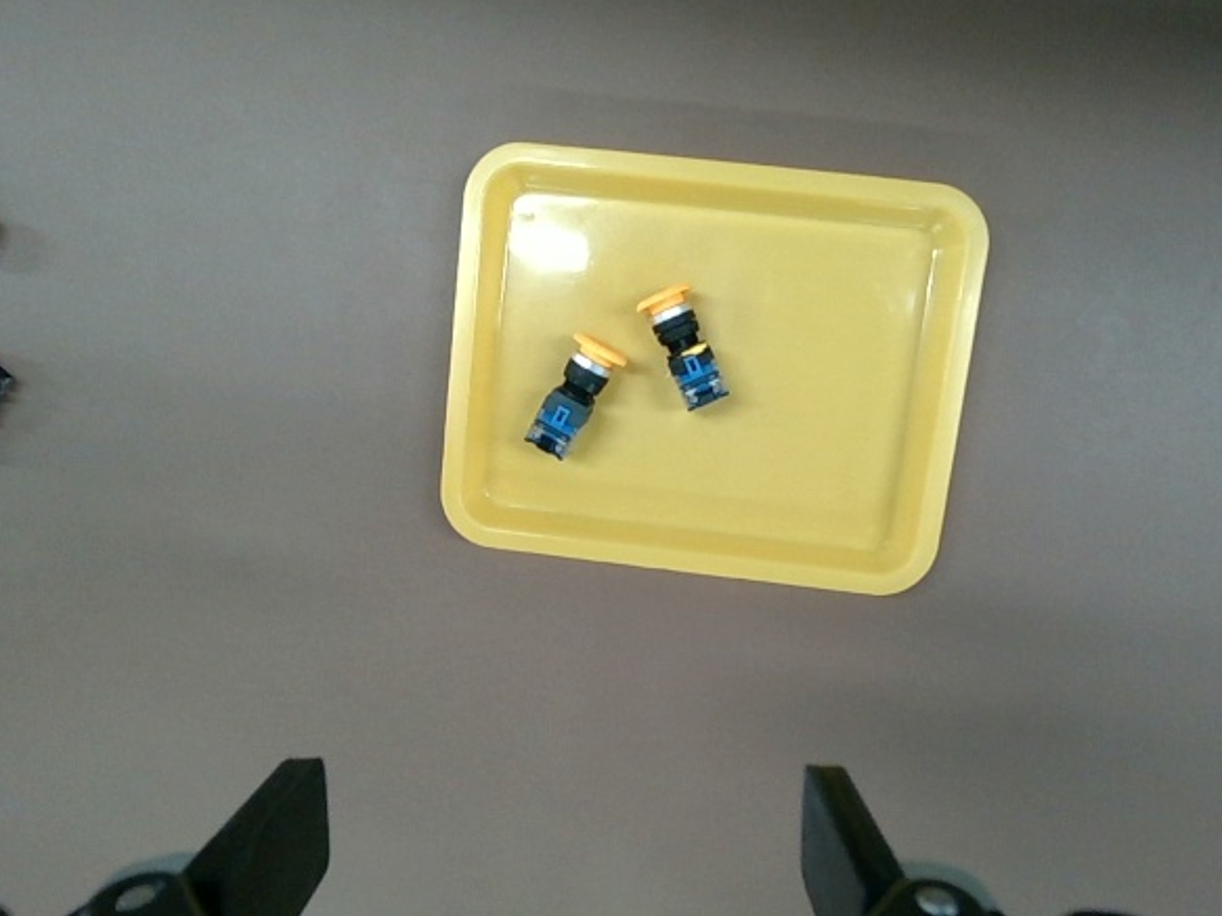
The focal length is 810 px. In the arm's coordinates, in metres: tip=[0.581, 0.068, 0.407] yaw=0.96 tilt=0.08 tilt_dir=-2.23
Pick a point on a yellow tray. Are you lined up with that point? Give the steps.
Yellow tray: at (849, 361)
Where the gripper would land: (654, 506)
Gap right in the picture ≈ 0.134 m
Gap up in the picture ≈ 0.098 m
Picture right, in the arm's axes = (cos(yaw), sin(yaw)) = (cos(0.96), sin(0.96)) = (0.574, 0.819)
Picture up, in the arm's axes = (-sin(yaw), cos(yaw)) = (-0.819, 0.574)
Move = gap right × picture right + gap up × picture up = 0.134 × (0.574, 0.819) + 0.098 × (-0.819, 0.574) = (-0.003, 0.166) m
Goal = tip + move = (0.581, 0.068) + (-0.003, 0.166) = (0.578, 0.234) m
Distance to move = √((-0.003)² + 0.166²) = 0.166 m
Lined up (within 0.02 m)? 0.166 ≥ 0.02, so no
